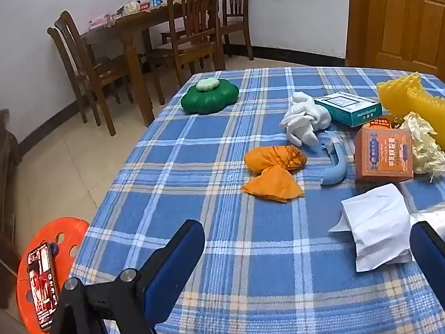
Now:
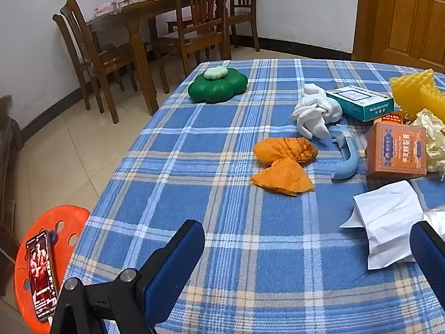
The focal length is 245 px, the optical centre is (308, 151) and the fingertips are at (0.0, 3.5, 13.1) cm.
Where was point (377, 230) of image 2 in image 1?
[364, 233]
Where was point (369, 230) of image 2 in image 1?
[355, 233]
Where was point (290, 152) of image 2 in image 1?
[279, 160]
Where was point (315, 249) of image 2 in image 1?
[305, 254]
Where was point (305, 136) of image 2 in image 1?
[294, 144]
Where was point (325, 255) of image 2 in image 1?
[314, 259]
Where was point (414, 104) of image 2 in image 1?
[402, 107]
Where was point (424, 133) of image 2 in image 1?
[410, 136]
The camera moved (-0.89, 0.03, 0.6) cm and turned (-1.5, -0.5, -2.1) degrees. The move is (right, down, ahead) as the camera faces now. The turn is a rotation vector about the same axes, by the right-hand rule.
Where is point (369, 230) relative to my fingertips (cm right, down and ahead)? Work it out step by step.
Same point in image 1: (355, 233)
Lens distortion: small
Corrected for the turn = (355, 233) rotated by (1.5, 0.5, 2.1) degrees = (354, 228)
Parallax in x = 354 - 369 = -15 px
Pixels from centre = 354 - 308 = 46 px
Depth = (focal length * move right - pixels from centre * move ahead) / parallax = (245 * (-0.89) - 46 * 0.6) / (-15) = (-218.05 - 27.6) / (-15) = -245.65 / (-15) = 16.4 cm
Right of the camera ~ 4.3 cm
Down from the camera ~ 5.6 cm
Offset = (right, down, depth) - fingertips = (4.3, 5.6, 16.4) - (0.0, 3.5, 13.1) = (4.3, 2.1, 3.3) cm
Is that point where the fingertips would close? no
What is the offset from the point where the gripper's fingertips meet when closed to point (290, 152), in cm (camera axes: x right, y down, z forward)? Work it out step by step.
Same point in image 1: (279, 160)
Lens distortion: small
Corrected for the turn = (279, 160) rotated by (1.5, 0.5, 2.1) degrees = (281, 153)
Parallax in x = 281 - 290 = -9 px, too small to triangulate
Depth by eye ~ 23.3 cm
Right of the camera = (x - centre x) * depth / focal length = (290 - 308) * 23.3 / 245 = -1.7 cm
Down from the camera = (y - centre y) * depth / focal length = (152 - 151) * 23.3 / 245 = 0.1 cm
Offset = (right, down, depth) - fingertips = (-1.7, 0.1, 23.3) - (0.0, 3.5, 13.1) = (-1.7, -3.4, 10.2) cm
Is that point where the fingertips would close? no
